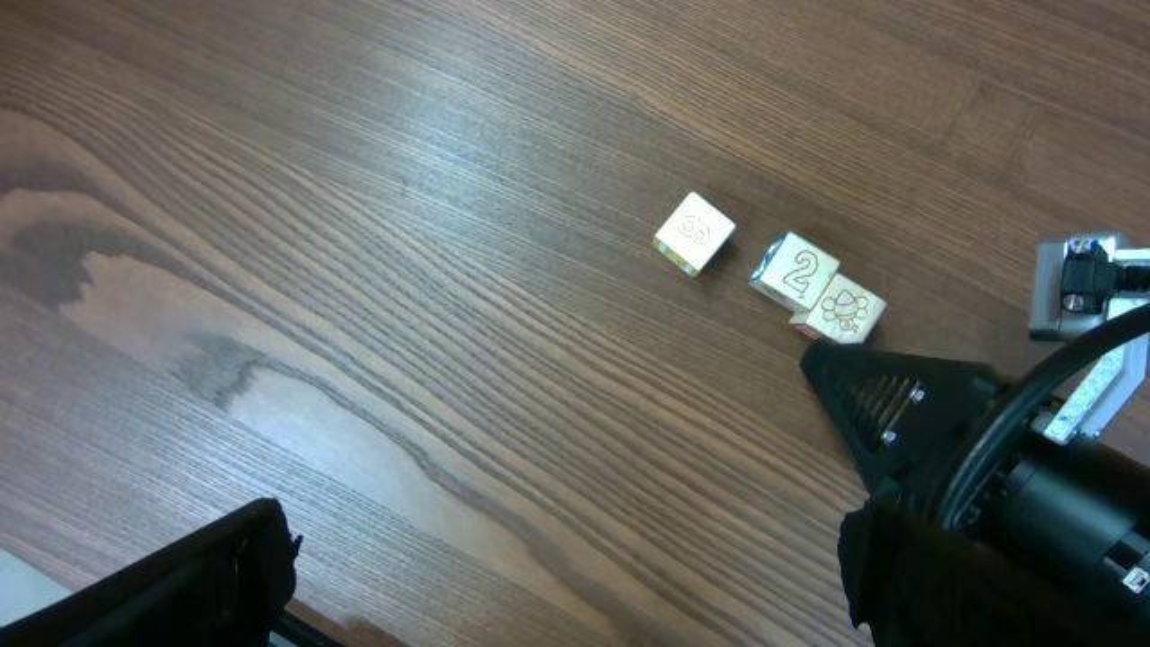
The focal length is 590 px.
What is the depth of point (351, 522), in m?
0.337
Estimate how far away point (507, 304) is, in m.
0.333
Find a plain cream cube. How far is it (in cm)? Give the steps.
Pixel: (796, 270)
Edges: (766, 255), (823, 290)
Size in the image = √((823 − 766)² + (290 − 255)²) = 67 px
Physical size ≈ 3.3 cm
Depth = focal length × physical size ÷ size in the image = 590 × 3.3 ÷ 67 = 29.1 cm
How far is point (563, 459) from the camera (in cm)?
32.8
